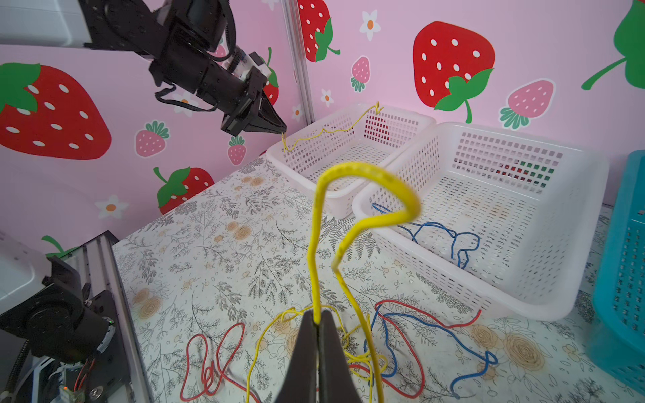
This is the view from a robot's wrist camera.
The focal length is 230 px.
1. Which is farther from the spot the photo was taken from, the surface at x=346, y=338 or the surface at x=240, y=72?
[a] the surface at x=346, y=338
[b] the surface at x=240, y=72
b
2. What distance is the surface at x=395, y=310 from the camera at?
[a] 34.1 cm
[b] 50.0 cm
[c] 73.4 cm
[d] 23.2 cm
a
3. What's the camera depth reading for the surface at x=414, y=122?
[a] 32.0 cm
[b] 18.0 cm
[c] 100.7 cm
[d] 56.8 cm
d
